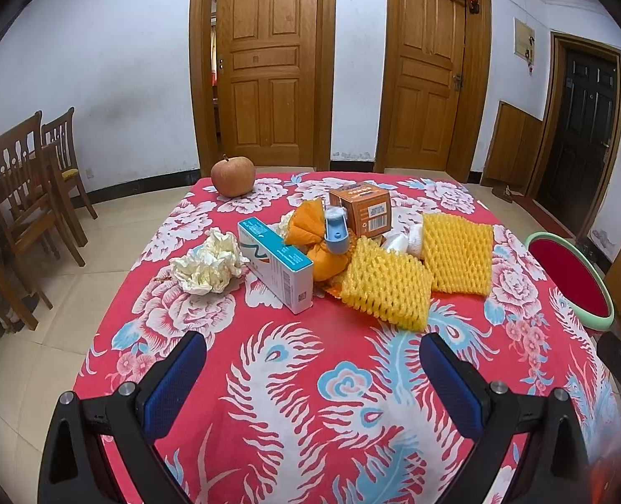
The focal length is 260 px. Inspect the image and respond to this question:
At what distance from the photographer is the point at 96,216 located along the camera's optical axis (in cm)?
147.9

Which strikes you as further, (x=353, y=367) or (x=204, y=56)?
(x=204, y=56)

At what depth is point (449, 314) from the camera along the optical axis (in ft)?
0.68

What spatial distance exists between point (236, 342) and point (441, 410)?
164mm

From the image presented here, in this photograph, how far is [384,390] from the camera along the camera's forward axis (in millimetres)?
155

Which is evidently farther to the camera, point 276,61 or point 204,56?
point 276,61

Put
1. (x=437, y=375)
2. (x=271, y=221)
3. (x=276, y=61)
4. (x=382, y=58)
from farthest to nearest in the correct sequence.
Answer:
(x=276, y=61)
(x=382, y=58)
(x=271, y=221)
(x=437, y=375)

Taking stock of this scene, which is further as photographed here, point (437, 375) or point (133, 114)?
point (133, 114)

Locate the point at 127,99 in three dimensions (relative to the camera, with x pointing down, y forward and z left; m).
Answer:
(-1.131, 1.261, 1.341)

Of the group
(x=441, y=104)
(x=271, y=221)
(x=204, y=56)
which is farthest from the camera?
(x=441, y=104)

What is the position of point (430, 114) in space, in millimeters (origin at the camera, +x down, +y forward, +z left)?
(-1235, 1853, -1052)

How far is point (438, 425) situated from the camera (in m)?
0.13

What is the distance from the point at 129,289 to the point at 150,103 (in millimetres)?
1849

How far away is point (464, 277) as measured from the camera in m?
0.22

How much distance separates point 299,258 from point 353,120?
1.78m

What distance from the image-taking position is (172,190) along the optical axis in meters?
1.77

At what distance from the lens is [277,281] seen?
0.21 m

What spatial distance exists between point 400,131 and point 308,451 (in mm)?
2292

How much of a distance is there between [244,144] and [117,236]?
124.2 centimetres

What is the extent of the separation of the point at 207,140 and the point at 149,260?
67.55 inches

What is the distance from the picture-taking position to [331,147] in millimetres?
1785

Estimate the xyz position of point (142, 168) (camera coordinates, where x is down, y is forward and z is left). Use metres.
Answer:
(-0.677, 1.650, 1.338)

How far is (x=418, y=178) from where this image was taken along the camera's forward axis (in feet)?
1.58
